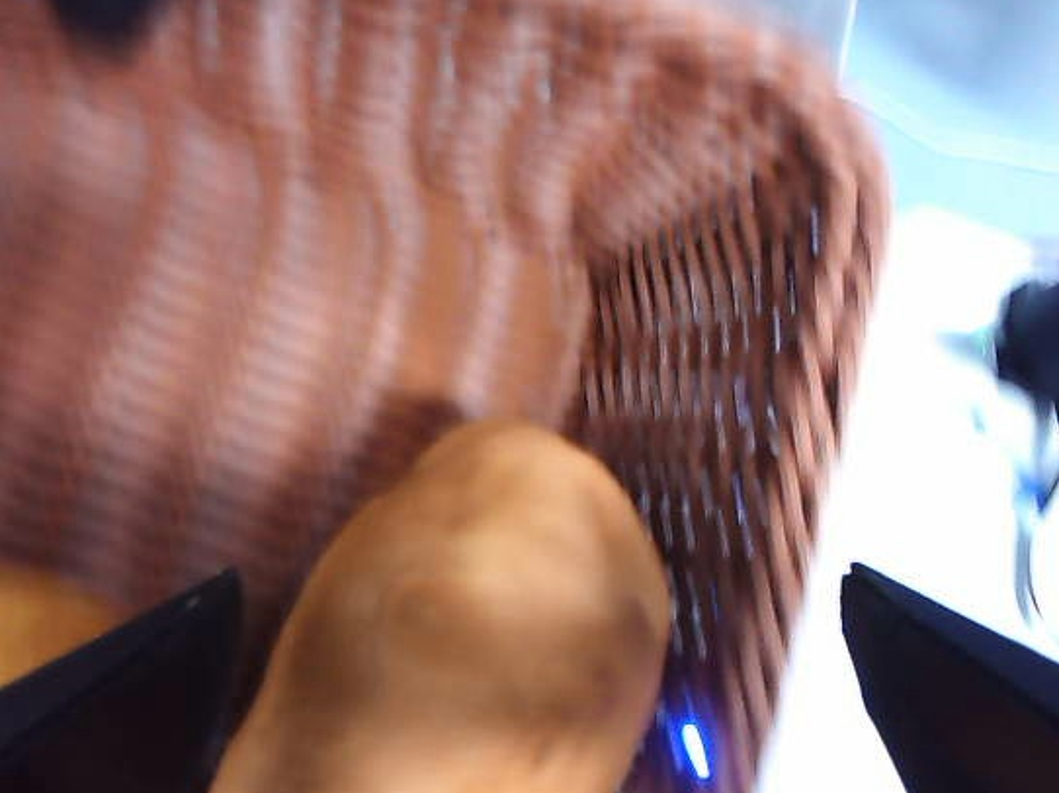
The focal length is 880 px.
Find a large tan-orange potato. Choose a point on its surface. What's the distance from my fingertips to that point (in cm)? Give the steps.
Where the fingertips would meet: pixel (543, 596), depth ≈ 13.3 cm
Large tan-orange potato: pixel (462, 672), depth ≈ 14.2 cm
Forward = object depth - fingertip depth = 14.2 - 13.3 = 0.9 cm
Right of the fingertips ≈ -1.3 cm
Down from the fingertips ≈ 1.4 cm
Total distance = sqrt(forward^2 + right^2 + down^2) = sqrt(0.9^2 + (-1.3)^2 + 1.4^2) = 2.1 cm
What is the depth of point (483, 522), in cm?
15.7
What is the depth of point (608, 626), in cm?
15.7
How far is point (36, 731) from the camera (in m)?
0.085
